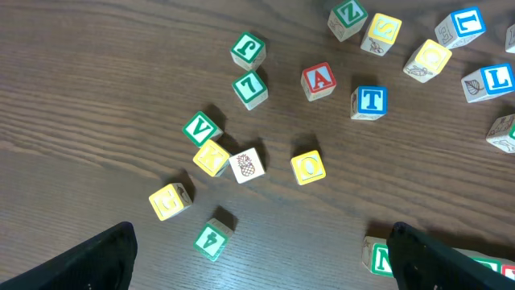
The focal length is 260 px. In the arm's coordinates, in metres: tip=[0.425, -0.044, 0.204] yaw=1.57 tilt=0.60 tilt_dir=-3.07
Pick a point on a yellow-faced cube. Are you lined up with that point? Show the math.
Yellow-faced cube: at (306, 163)
Where the gripper would land if lowered straight down: (267, 200)
Offset right in the image: about 0.041 m
Offset up in the image: about 0.041 m
Image right, in the arm's axes = (cos(yaw), sin(yaw)) = (cos(1.57), sin(1.57)) = (0.001, 1.000)
Image up, in the arm's axes = (-sin(yaw), cos(yaw)) = (-1.000, 0.001)
Move = offset right * image right + offset up * image up = 0.041 * (0.001, 1.000) + 0.041 * (-1.000, 0.001) = (-0.041, 0.041) m
New position = tip + move = (0.425, -0.044) + (-0.041, 0.041) = (0.384, -0.003) m
Distance to move = sqrt((-0.041)^2 + 0.041^2) = 0.058 m
Lined up (within 0.02 m)? 0.058 >= 0.02, so no
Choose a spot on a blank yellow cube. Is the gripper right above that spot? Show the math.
Blank yellow cube: at (170, 200)
Where the gripper would land if lowered straight down: (267, 200)
Offset right in the image: about -0.103 m
Offset up in the image: about 0.000 m
Image right, in the arm's axes = (cos(yaw), sin(yaw)) = (cos(1.57), sin(1.57)) = (0.001, 1.000)
Image up, in the arm's axes = (-sin(yaw), cos(yaw)) = (-1.000, 0.001)
Move = offset right * image right + offset up * image up = -0.103 * (0.001, 1.000) + 0.000 * (-1.000, 0.001) = (0.000, -0.103) m
New position = tip + move = (0.425, -0.044) + (0.000, -0.103) = (0.425, -0.147) m
Distance to move = sqrt(0.000^2 + (-0.103)^2) = 0.103 m
Lined up (within 0.02 m)? 0.103 >= 0.02, so no
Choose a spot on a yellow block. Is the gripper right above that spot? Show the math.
Yellow block: at (433, 55)
Where the gripper would land if lowered straight down: (267, 200)
Offset right in the image: about 0.178 m
Offset up in the image: about 0.156 m
Image right, in the arm's axes = (cos(yaw), sin(yaw)) = (cos(1.57), sin(1.57)) = (0.001, 1.000)
Image up, in the arm's axes = (-sin(yaw), cos(yaw)) = (-1.000, 0.001)
Move = offset right * image right + offset up * image up = 0.178 * (0.001, 1.000) + 0.156 * (-1.000, 0.001) = (-0.156, 0.178) m
New position = tip + move = (0.425, -0.044) + (-0.156, 0.178) = (0.269, 0.134) m
Distance to move = sqrt((-0.156)^2 + 0.178^2) = 0.237 m
Lined up (within 0.02 m)? 0.237 >= 0.02, so no
